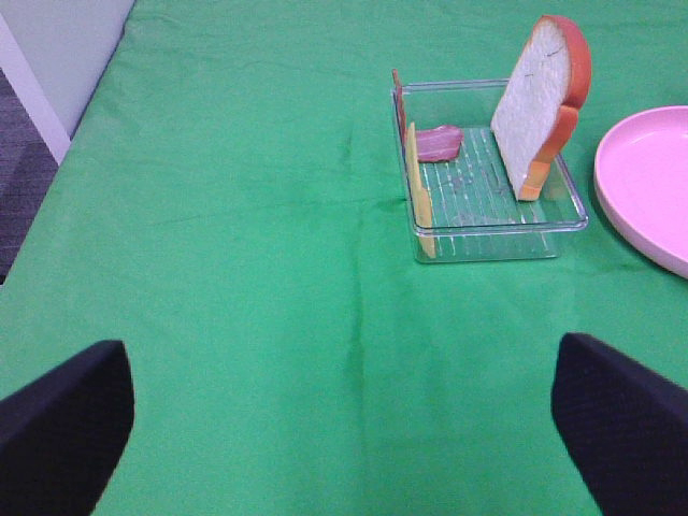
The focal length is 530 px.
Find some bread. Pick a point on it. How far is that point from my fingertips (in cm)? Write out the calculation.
Where the fingertips would meet: pixel (341, 373), depth ~ 12.1 cm
Bread: pixel (535, 113), depth ~ 44.6 cm
Forward = object depth - fingertip depth = 44.6 - 12.1 = 32.5 cm
Right of the fingertips ~ 16.2 cm
Down from the fingertips ~ -13.3 cm
Total distance = sqrt(forward**2 + right**2 + down**2) = sqrt(32.5**2 + 16.2**2 + (-13.3)**2) = 38.7 cm
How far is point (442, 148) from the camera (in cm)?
51.8
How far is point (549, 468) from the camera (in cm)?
33.7
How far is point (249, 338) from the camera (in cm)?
40.0
